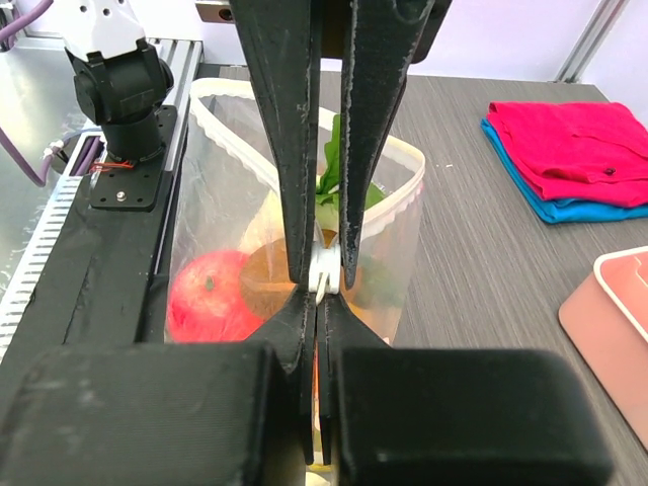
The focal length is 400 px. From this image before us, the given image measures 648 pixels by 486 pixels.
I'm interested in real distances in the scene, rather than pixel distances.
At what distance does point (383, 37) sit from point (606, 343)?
0.39 meters

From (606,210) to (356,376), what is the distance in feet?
1.96

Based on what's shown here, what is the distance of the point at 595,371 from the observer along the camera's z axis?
1.242 feet

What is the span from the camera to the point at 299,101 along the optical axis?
9.1 centimetres

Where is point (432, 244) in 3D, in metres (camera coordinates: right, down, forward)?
(0.126, 0.003, 0.466)

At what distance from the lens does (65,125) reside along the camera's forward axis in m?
0.53

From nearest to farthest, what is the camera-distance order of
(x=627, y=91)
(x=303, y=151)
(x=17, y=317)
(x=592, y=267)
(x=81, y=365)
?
(x=81, y=365) < (x=303, y=151) < (x=17, y=317) < (x=592, y=267) < (x=627, y=91)

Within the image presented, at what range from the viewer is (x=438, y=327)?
0.40m

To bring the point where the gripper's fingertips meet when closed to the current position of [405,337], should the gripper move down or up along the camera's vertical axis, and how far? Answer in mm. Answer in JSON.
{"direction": "down", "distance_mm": 75}

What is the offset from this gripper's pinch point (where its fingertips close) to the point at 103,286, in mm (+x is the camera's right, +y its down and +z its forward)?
(-216, 25, 239)

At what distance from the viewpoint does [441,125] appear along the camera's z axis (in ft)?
2.03

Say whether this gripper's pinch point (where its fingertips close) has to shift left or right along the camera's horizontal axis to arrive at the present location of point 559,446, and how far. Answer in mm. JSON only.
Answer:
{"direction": "right", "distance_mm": 21}

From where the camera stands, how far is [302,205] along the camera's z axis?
107 millimetres

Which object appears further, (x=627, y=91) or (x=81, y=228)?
(x=627, y=91)

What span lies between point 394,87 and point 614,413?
0.42 meters

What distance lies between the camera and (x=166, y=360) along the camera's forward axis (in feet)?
0.11

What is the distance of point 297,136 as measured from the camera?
0.314 feet

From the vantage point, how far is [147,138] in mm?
472

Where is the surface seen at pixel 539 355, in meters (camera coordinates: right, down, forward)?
(0.019, 0.010, 0.036)

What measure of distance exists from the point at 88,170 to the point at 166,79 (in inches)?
6.17

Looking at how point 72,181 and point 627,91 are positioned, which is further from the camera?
point 627,91

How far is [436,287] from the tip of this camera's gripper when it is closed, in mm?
307

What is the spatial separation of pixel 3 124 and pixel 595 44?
0.98 m

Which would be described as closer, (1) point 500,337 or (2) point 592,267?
(1) point 500,337

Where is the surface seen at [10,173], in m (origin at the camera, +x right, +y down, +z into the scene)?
(-0.375, -0.082, 0.467)

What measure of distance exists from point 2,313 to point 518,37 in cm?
87.9

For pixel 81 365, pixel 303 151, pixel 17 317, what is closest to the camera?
pixel 81 365
